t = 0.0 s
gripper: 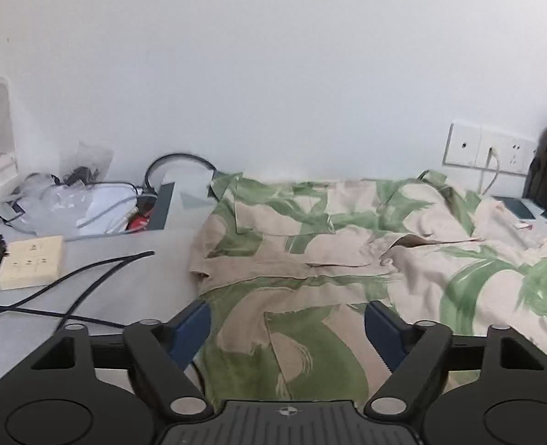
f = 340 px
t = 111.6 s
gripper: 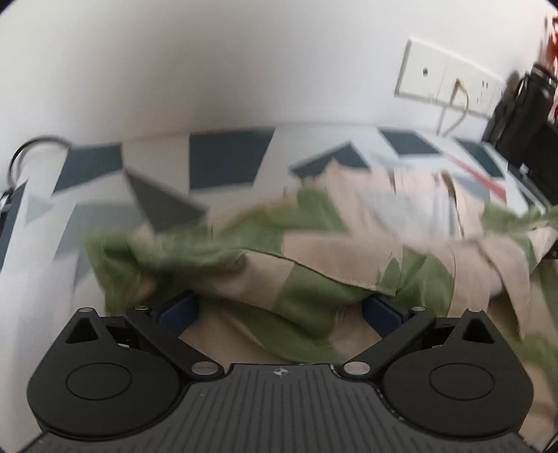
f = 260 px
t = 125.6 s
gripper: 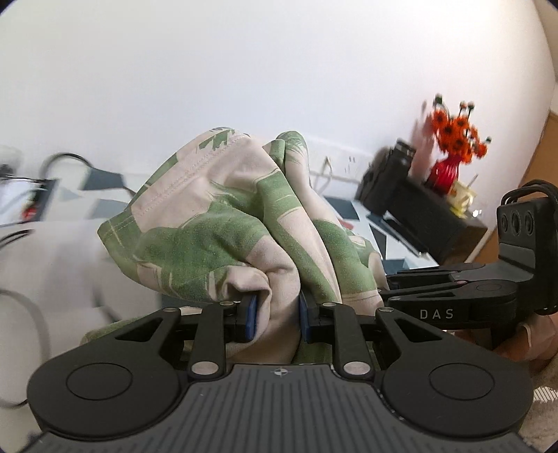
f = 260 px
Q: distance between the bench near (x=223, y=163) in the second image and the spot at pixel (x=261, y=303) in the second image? About 18.4 cm
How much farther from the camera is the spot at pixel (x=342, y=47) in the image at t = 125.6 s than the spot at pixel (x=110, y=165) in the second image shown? 24.3 cm
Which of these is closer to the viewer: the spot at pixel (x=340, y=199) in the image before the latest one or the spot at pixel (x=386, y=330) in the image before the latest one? The spot at pixel (x=386, y=330) in the image before the latest one
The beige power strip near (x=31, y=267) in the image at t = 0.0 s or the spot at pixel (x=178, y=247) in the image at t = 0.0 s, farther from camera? The spot at pixel (x=178, y=247) in the image at t = 0.0 s
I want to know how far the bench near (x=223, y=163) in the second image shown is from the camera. About 27.1 cm
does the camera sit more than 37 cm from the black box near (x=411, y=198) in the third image Yep
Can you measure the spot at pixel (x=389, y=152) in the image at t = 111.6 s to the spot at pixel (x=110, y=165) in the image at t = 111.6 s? About 36.2 cm
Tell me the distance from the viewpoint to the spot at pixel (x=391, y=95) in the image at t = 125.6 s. About 63.5 cm
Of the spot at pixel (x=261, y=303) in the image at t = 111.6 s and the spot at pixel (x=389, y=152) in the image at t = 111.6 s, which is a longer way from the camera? The spot at pixel (x=389, y=152) in the image at t = 111.6 s
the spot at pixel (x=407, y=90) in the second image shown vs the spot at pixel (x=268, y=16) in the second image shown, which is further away The spot at pixel (x=407, y=90) in the second image shown
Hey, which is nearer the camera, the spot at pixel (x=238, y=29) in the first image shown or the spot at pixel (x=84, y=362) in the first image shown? The spot at pixel (x=84, y=362) in the first image shown
